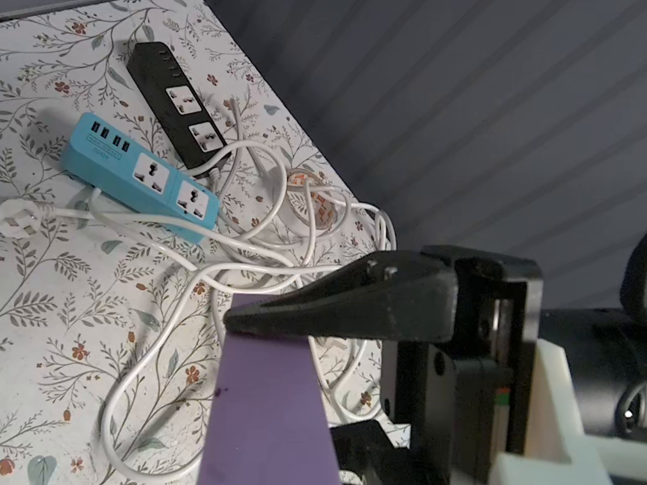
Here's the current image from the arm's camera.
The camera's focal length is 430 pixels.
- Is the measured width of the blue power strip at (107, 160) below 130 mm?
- Yes
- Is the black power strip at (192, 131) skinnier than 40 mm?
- No
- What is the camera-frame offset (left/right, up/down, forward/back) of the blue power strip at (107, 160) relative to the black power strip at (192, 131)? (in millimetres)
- Left 66 mm, down 58 mm and back 92 mm
